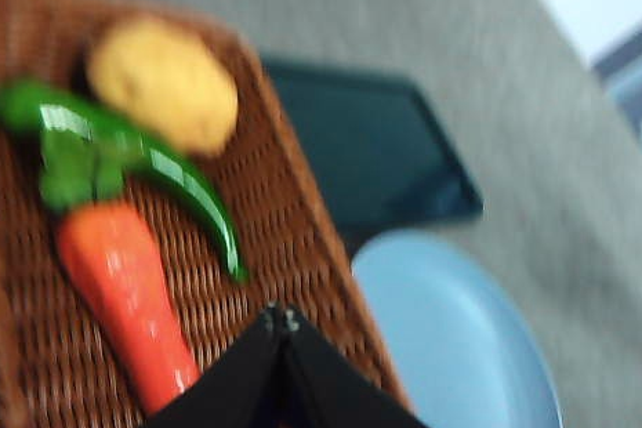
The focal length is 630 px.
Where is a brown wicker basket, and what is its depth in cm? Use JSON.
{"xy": [44, 384], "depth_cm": 27.7}
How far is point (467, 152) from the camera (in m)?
0.643
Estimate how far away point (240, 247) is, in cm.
36.2
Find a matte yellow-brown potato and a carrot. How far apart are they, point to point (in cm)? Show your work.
Matte yellow-brown potato: pixel (152, 71), depth: about 33.8 cm
Carrot: pixel (107, 246), depth: about 28.6 cm
Offset across the image: about 9.1 cm
Depth offset = 33.8 - 28.6 = 5.2 cm
Total distance = sqrt(offset across the image^2 + depth offset^2) = sqrt(9.1^2 + 5.2^2) = 10.5 cm
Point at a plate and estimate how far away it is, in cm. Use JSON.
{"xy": [474, 372], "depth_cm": 45.8}
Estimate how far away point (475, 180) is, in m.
0.619
